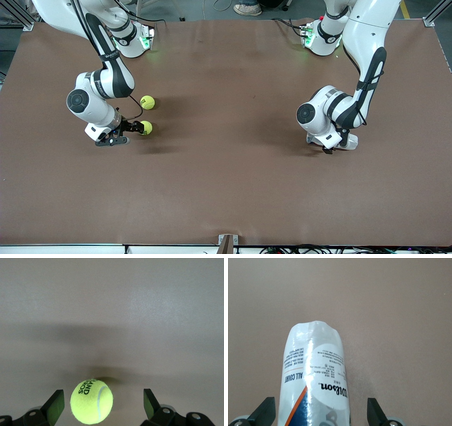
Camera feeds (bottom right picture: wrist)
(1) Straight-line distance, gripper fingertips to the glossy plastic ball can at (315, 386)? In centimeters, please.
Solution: 4.0
